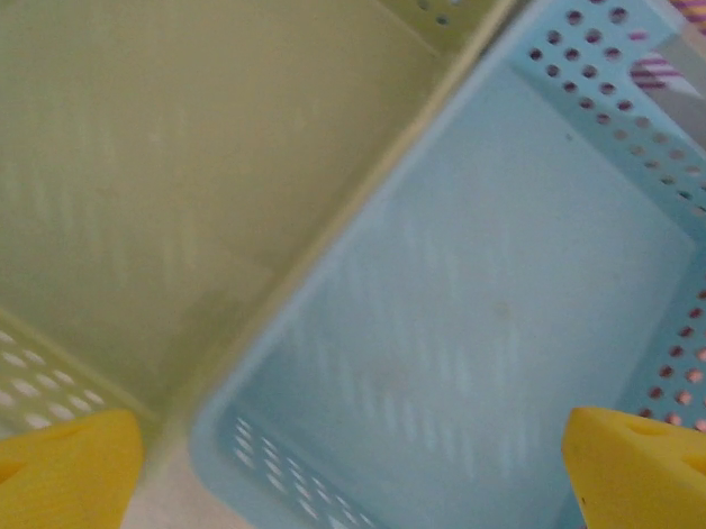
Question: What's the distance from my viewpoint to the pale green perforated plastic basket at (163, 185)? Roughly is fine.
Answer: Roughly 23cm.

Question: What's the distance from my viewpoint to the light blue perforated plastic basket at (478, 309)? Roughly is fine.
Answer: Roughly 26cm.

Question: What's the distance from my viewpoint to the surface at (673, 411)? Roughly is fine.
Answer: Roughly 26cm.

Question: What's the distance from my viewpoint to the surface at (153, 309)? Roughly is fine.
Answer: Roughly 22cm.

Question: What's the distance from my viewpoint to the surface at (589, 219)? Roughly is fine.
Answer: Roughly 29cm.

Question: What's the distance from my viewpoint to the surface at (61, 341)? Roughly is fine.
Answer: Roughly 20cm.

